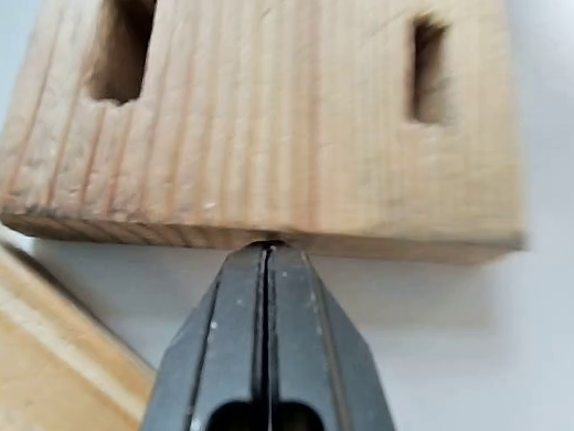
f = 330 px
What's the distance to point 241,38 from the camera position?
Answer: 9.8 centimeters
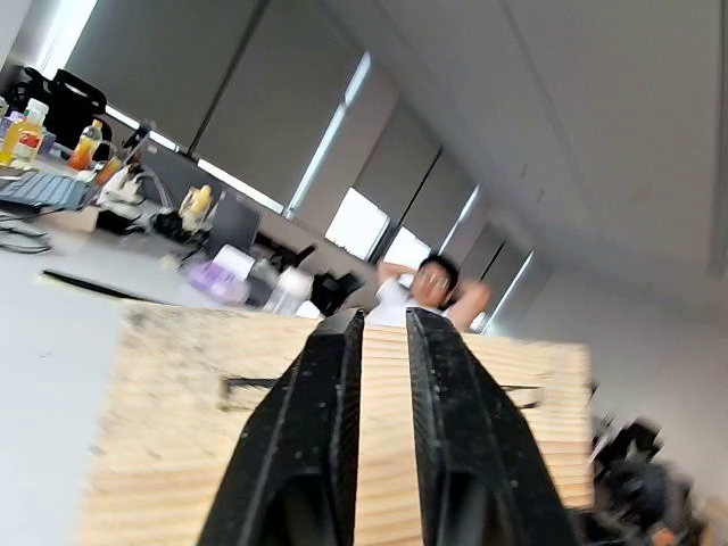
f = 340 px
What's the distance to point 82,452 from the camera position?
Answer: 30.7 centimeters
